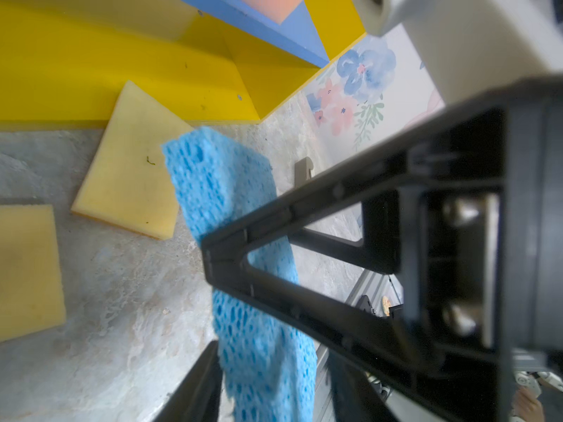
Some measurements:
Quick one: depth of the spot at pixel x=163, y=214? Tell me briefly.
=> In this image, the depth of the spot at pixel x=163, y=214 is roughly 8.0 in.
Quick one: depth of the spot at pixel x=90, y=40? Tell me briefly.
=> In this image, the depth of the spot at pixel x=90, y=40 is roughly 8.5 in.
Quick one: depth of the spot at pixel x=203, y=216? Tell me briefly.
=> In this image, the depth of the spot at pixel x=203, y=216 is roughly 2.9 in.
Quick one: depth of the spot at pixel x=375, y=383? Tell me briefly.
=> In this image, the depth of the spot at pixel x=375, y=383 is roughly 15.7 in.
